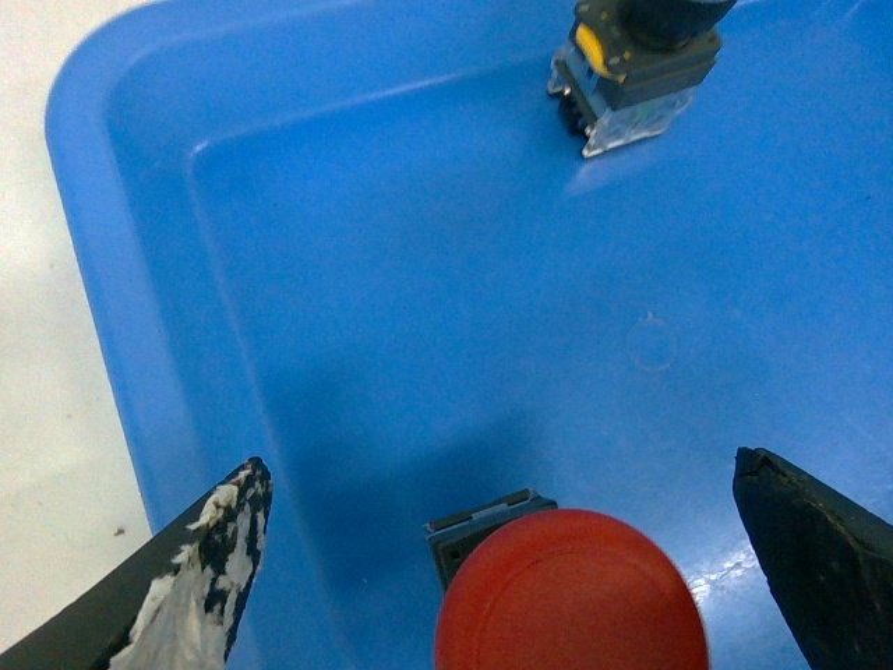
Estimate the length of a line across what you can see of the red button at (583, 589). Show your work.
Real span ~ 3.3 cm
Edge pixels: (448, 589), (688, 589)
Apparent span = 688 - 448 = 240 px
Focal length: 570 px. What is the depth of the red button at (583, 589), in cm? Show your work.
Distance from the camera = focal length * real span / apparent span = 570 * 3.3 / 240 = 7.8 cm
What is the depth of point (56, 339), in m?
0.141
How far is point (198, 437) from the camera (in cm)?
11.7
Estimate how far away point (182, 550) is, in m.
0.073
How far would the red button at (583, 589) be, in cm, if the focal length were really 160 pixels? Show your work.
Distance from the camera = focal length * real span / apparent span = 160 * 3.3 / 240 = 2.2 cm
